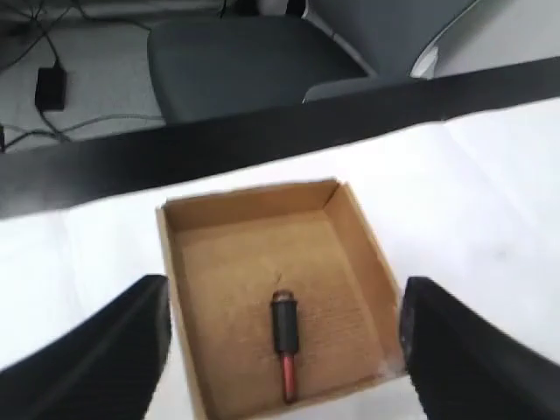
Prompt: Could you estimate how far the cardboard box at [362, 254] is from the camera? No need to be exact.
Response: Around 34 cm.

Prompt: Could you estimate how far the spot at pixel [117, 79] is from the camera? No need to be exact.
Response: Around 142 cm.

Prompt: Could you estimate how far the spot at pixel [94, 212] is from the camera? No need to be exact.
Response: Around 34 cm.

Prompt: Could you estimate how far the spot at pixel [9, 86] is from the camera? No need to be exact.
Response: Around 132 cm.

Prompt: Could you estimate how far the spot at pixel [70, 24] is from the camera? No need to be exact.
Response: Around 153 cm.

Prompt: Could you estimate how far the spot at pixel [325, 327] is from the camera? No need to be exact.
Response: Around 32 cm.

